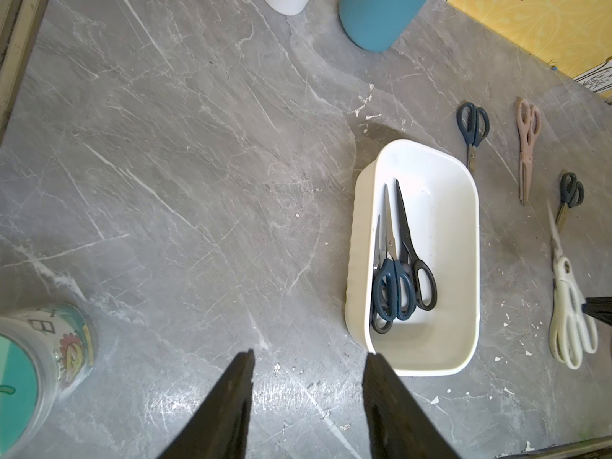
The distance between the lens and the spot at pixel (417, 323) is 357 millimetres.
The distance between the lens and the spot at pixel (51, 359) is 163 millimetres.
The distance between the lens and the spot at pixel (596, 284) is 540 millimetres.
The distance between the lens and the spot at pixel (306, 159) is 323 millimetres.
